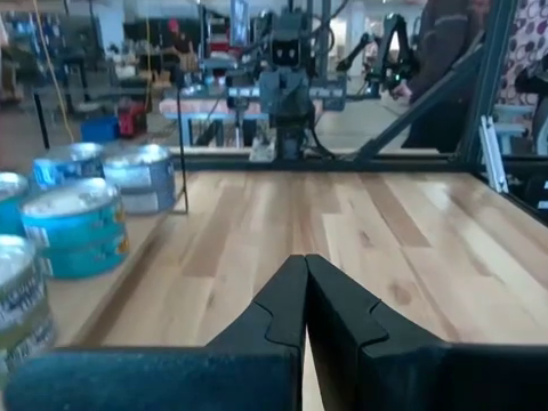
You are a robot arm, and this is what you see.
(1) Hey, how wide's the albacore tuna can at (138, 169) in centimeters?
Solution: around 7.8 centimetres
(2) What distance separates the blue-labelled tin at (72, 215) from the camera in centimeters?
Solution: around 30.5 centimetres
